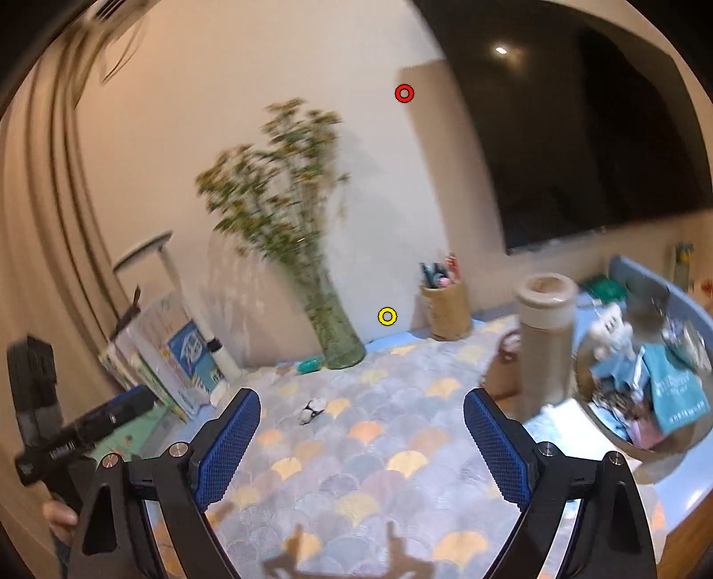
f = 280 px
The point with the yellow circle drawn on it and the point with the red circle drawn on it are forty-nine centimetres apart.
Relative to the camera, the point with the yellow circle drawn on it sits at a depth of sixty-two centimetres.
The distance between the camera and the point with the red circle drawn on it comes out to forty-two centimetres.
